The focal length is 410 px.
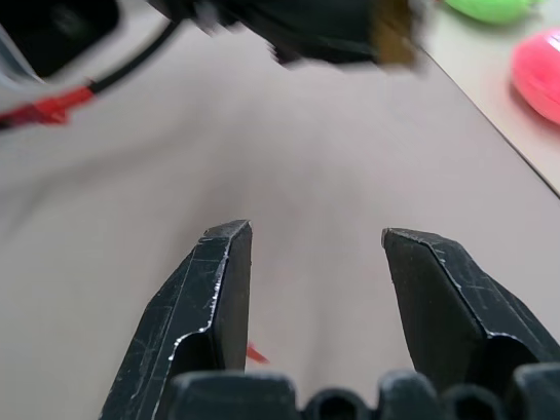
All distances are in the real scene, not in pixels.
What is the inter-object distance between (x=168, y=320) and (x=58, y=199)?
0.714 ft

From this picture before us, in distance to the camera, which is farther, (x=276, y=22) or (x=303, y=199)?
(x=303, y=199)

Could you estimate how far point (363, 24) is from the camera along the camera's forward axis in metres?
0.107

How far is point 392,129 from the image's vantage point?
0.976 feet

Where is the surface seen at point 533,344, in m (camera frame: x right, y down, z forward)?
(0.038, 0.020, 0.060)

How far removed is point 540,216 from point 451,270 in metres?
0.225

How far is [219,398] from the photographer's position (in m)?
0.055

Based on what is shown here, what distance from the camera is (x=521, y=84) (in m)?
0.303

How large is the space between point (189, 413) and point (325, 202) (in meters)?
0.205

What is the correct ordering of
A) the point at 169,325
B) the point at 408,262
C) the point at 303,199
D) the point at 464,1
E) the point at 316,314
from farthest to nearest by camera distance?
the point at 464,1
the point at 303,199
the point at 316,314
the point at 408,262
the point at 169,325

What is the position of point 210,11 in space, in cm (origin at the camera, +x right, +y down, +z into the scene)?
(-2.3, -6.6, 13.6)

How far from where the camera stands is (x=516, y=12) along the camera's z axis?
1.206 ft

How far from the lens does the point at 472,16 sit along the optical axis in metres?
0.379

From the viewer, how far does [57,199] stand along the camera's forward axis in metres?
0.248

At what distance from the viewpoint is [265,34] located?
0.128 metres

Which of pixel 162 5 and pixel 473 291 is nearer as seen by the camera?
pixel 473 291

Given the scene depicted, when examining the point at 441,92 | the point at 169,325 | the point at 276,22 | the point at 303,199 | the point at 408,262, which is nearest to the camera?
the point at 169,325

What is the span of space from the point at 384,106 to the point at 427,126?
0.037m

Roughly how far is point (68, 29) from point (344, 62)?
85 millimetres

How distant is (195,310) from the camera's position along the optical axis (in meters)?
0.065

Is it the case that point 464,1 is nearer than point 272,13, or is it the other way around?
point 272,13

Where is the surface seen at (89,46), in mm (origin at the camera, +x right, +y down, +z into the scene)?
(-61, -53, 133)

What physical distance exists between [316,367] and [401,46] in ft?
0.491
